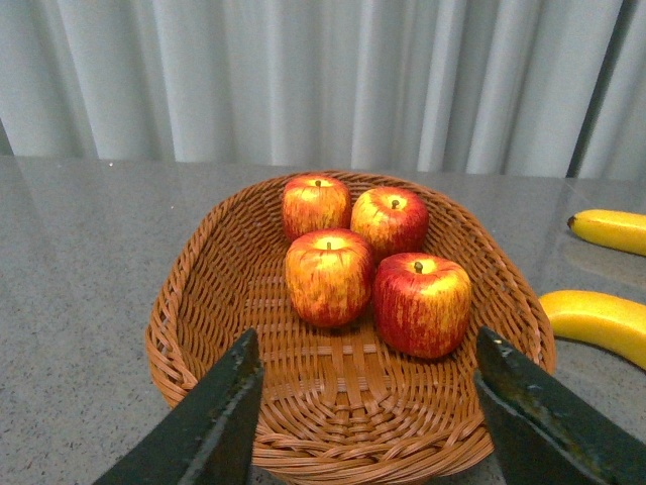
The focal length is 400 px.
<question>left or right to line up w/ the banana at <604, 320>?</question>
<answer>Pretty sure it's right.</answer>
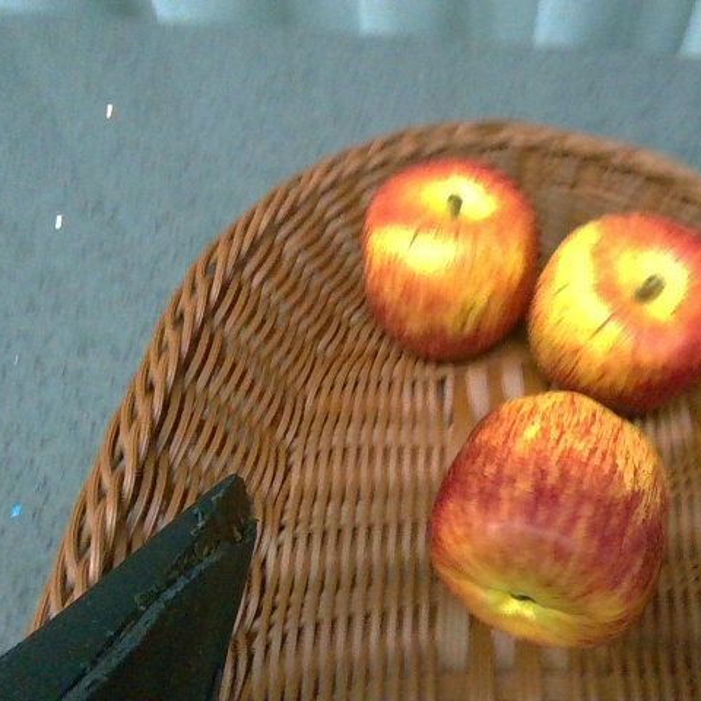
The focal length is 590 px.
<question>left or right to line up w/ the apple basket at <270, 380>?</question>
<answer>Pretty sure it's left.</answer>
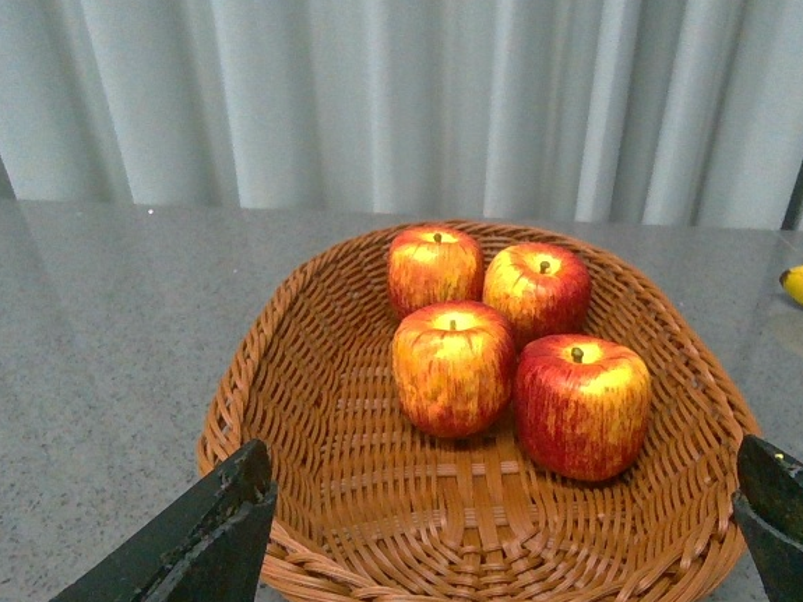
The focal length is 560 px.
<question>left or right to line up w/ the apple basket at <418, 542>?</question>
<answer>Pretty sure it's left.</answer>
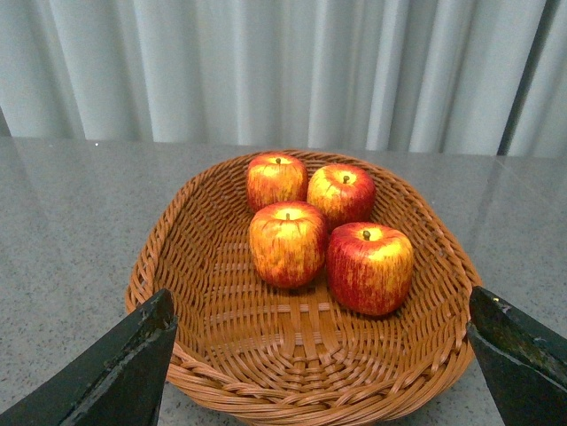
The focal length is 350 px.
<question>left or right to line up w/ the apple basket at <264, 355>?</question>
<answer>Pretty sure it's left.</answer>
